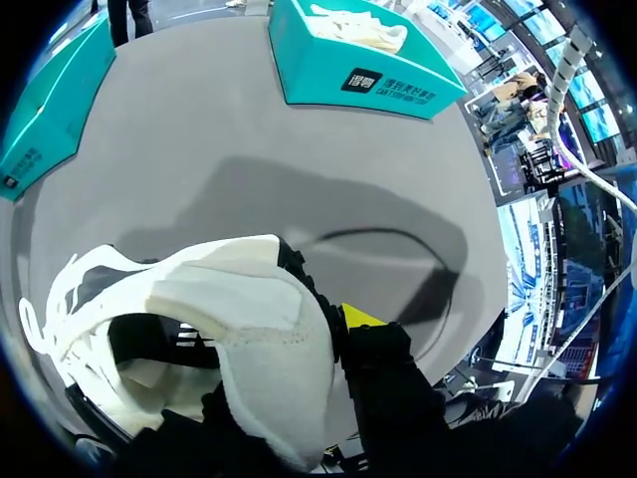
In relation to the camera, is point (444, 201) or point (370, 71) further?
point (444, 201)

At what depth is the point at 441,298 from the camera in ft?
1.182

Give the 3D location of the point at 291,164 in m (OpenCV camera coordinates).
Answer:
(-0.046, -0.092, 0.290)

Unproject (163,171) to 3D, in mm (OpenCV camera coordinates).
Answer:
(-218, -79, 222)

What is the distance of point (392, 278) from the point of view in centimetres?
32.2

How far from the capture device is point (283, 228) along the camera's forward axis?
0.273 metres

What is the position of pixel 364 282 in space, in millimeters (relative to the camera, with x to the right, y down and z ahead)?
(62, 78, 303)

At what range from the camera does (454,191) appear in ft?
1.398

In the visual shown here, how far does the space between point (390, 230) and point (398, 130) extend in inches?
8.54

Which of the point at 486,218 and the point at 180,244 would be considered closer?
the point at 180,244

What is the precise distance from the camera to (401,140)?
0.383 meters

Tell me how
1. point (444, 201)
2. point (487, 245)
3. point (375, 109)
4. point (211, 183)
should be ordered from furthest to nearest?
point (487, 245) → point (444, 201) → point (375, 109) → point (211, 183)

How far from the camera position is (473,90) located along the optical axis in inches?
107.47

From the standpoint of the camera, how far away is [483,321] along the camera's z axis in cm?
42.0

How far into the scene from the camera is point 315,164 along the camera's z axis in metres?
0.303

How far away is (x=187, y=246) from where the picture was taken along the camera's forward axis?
22.4cm

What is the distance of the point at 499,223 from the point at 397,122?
0.488 m

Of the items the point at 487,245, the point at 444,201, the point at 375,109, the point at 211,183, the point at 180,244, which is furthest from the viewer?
the point at 487,245

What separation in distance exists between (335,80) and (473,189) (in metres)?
0.460

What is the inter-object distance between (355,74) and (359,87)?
0.121 ft

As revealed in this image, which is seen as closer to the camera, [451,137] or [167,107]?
[167,107]

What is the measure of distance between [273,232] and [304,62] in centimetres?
23.6

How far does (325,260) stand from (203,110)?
0.979ft
